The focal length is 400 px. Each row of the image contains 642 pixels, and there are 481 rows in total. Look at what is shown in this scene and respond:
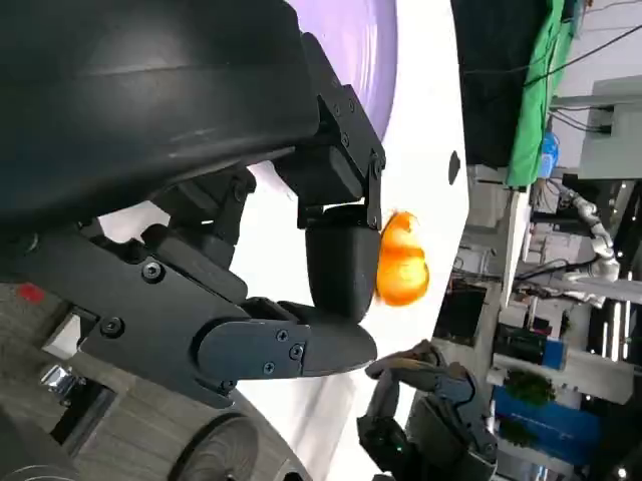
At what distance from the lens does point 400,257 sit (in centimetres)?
41.1

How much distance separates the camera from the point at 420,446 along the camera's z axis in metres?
0.253

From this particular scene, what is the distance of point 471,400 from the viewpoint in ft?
0.839

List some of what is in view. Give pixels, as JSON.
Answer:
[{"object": "plate", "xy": [376, 50]}]

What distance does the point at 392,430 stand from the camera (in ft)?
0.846

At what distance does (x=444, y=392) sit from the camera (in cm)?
25.0

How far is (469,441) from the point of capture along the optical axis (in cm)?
22.8

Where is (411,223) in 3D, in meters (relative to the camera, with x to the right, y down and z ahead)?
(0.094, -0.020, 0.439)

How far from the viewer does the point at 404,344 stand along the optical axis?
557 mm

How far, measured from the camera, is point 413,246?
0.428 metres

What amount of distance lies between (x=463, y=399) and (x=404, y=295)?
0.569 feet

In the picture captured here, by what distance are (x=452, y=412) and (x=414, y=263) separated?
0.193m

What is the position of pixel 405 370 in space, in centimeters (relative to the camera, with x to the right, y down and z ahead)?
(5.1, 8.4, 25.6)
